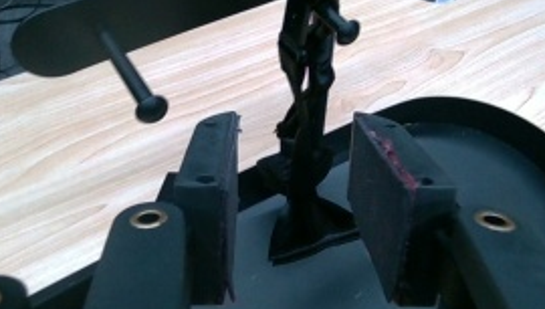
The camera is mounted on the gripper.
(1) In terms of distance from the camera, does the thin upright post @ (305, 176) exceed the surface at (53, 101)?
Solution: No
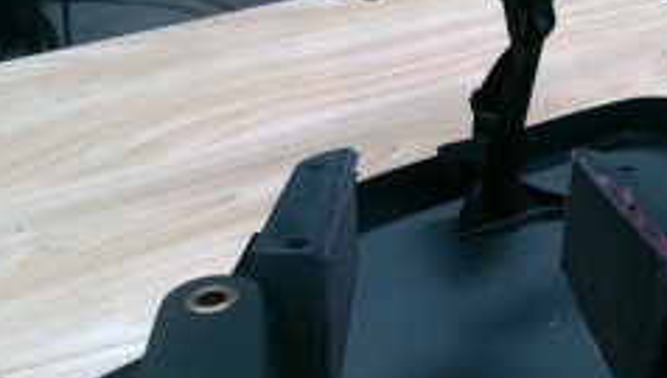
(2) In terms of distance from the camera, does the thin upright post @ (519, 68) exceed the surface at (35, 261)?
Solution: No
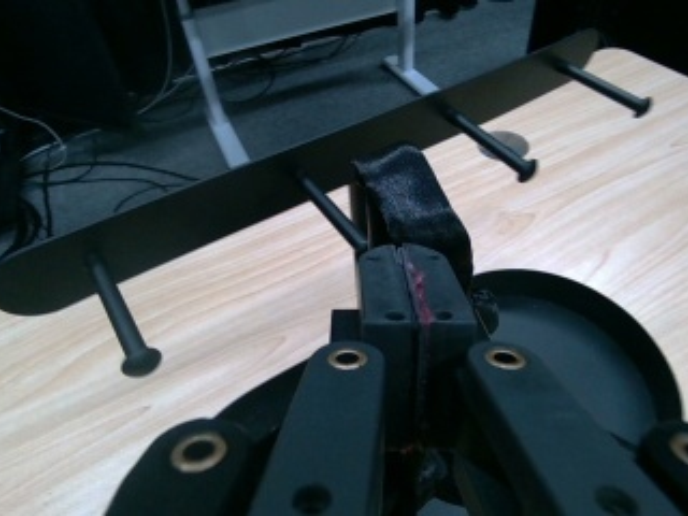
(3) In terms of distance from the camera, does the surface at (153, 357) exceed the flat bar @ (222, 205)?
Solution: No
